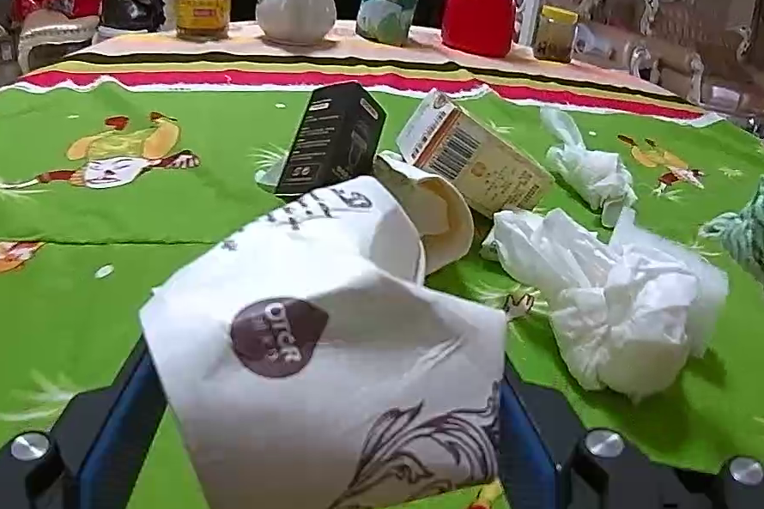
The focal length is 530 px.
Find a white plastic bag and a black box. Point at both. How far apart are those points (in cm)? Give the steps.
White plastic bag: pixel (599, 176), depth ≈ 40.0 cm
Black box: pixel (336, 142), depth ≈ 32.6 cm
Gap in the image plane ≈ 22.5 cm
Depth gap = 40.0 - 32.6 = 7.4 cm
Straight-line distance = √(gap in the image plane² + depth gap²) = √(22.5² + 7.4²) = 23.7 cm
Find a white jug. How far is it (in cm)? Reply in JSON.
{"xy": [294, 14], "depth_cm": 76.2}
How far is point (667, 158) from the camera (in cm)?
56.0
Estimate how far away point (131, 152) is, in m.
0.419
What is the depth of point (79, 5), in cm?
242.9
